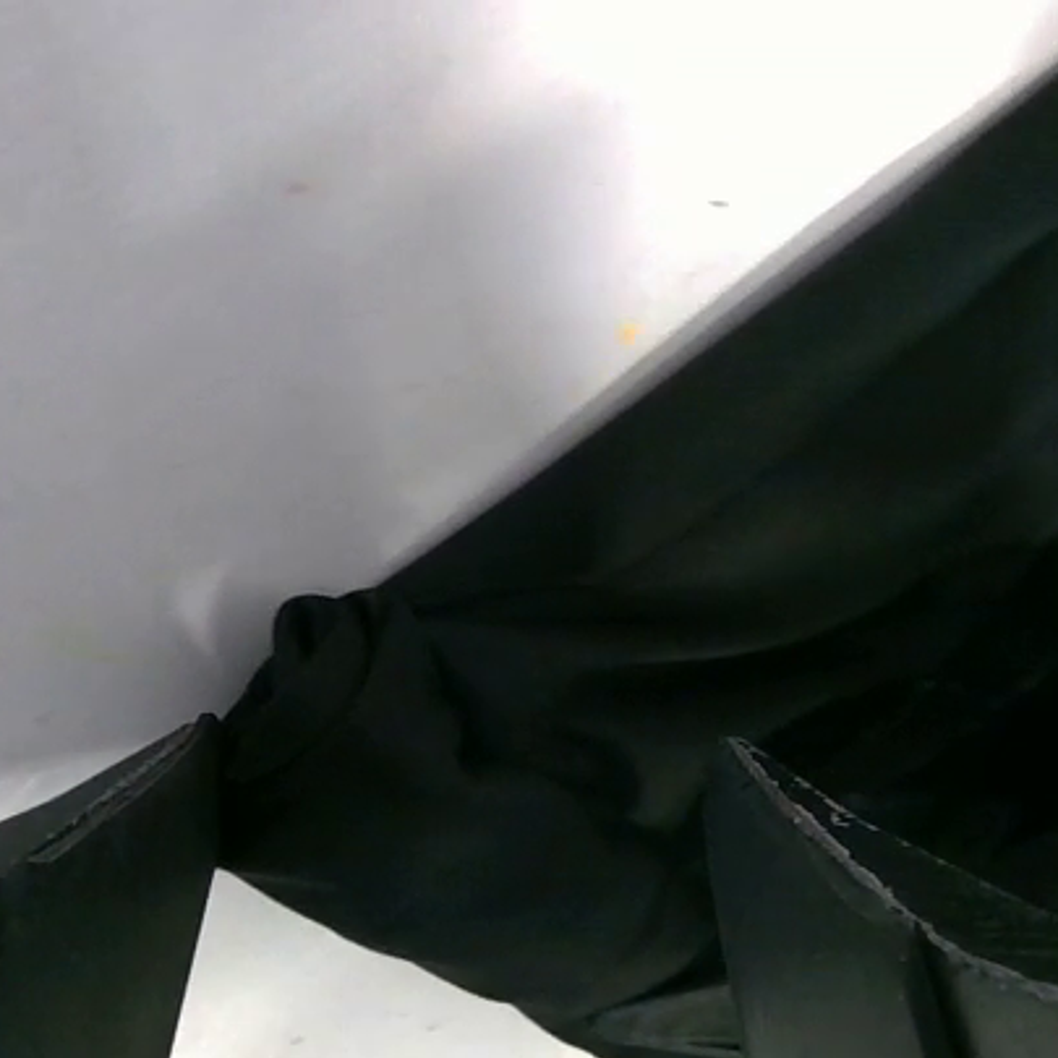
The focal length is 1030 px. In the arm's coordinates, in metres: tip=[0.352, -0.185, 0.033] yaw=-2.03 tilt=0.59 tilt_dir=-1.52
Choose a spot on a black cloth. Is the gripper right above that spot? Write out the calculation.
Black cloth: pixel (471, 751)
Going straight down, the gripper lands at: (416, 694)
Error right in the picture: about 0.009 m
Error up in the picture: about -0.016 m
Picture right, in the arm's axes = (cos(yaw), sin(yaw)) = (cos(-2.03), sin(-2.03)) = (-0.443, -0.896)
Picture up, in the arm's axes = (-sin(yaw), cos(yaw)) = (0.896, -0.443)
Move = error right * picture right + error up * picture up = 0.009 * (-0.443, -0.896) + (-0.016) * (0.896, -0.443) = (-0.018, -0.001) m
New position = tip + move = (0.352, -0.185) + (-0.018, -0.001) = (0.334, -0.186) m
Distance to move = sqrt((-0.018)^2 + (-0.001)^2) = 0.018 m
Lined up (within 0.02 m)? 0.018 < 0.02, so yes
